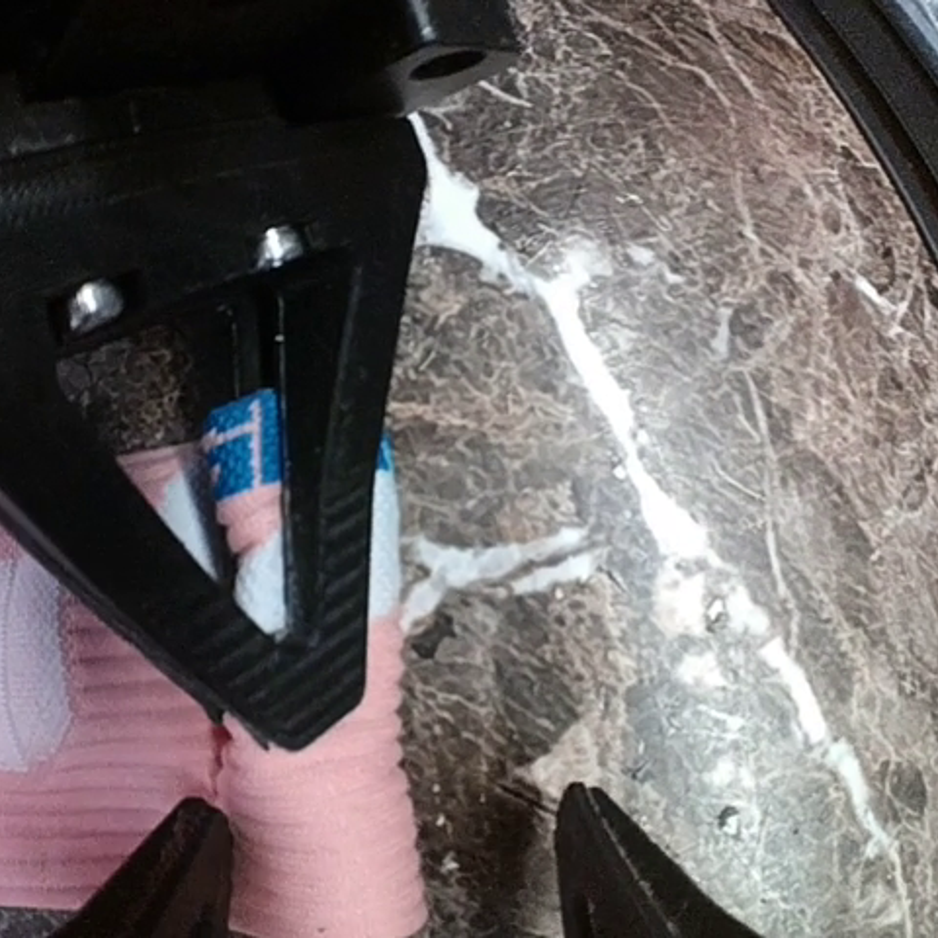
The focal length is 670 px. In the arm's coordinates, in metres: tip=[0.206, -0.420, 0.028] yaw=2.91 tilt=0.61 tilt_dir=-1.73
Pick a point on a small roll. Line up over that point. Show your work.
Small roll: pixel (325, 831)
Spot straight below the gripper: (394, 827)
Gap right in the picture ≈ -0.010 m
Gap up in the picture ≈ 0.002 m
Picture right, in the arm's axes = (cos(yaw), sin(yaw)) = (cos(2.91), sin(2.91)) = (-0.973, 0.230)
Picture up, in the arm's axes = (-sin(yaw), cos(yaw)) = (-0.230, -0.973)
Move = gap right × picture right + gap up × picture up = -0.010 × (-0.973, 0.230) + 0.002 × (-0.230, -0.973) = (0.009, -0.004) m
Target = tip + move = (0.206, -0.420) + (0.009, -0.004) = (0.215, -0.424) m
Length of the move = √(0.009² + (-0.004)²) = 0.010 m
Lined up before moving (within 0.02 m)? 0.010 < 0.02, so yes
